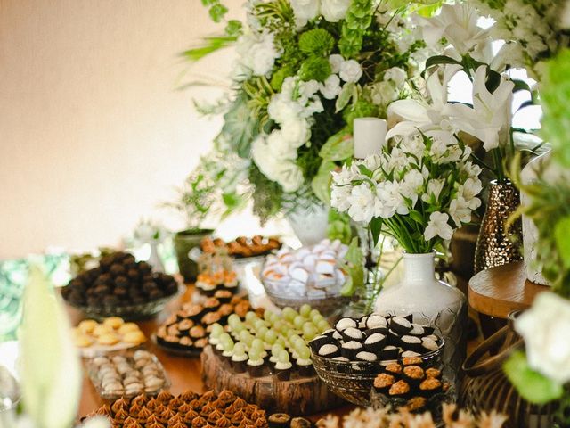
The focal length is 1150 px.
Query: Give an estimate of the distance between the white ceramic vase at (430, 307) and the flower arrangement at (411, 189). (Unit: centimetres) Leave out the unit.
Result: 23
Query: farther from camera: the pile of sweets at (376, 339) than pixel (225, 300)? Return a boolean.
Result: false
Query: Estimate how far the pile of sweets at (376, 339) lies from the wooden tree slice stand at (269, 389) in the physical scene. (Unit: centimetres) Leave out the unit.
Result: 36
